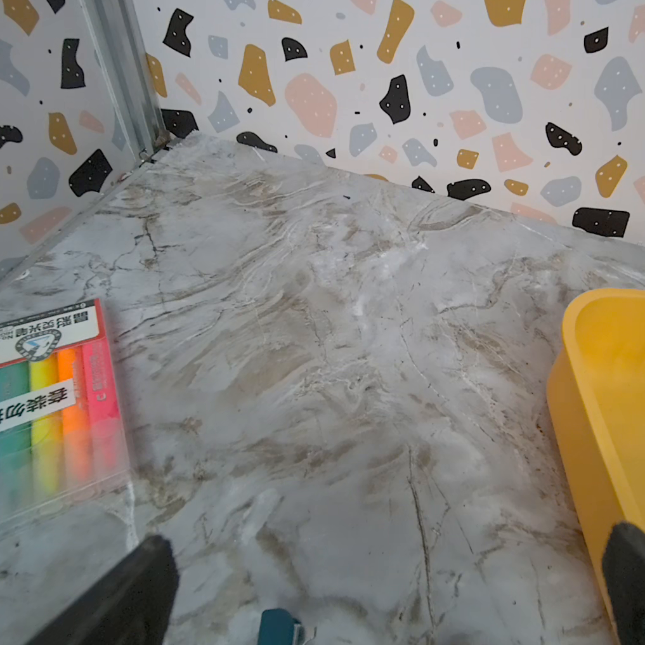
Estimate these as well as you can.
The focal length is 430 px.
The gripper needs to line up with the flat rainbow-striped marker packet at pixel (24, 403); what side-to-side move does that take, in cm? Answer: Left: 20.6 centimetres
the depth at the flat rainbow-striped marker packet at pixel (24, 403), in cm? Answer: 24.6 centimetres
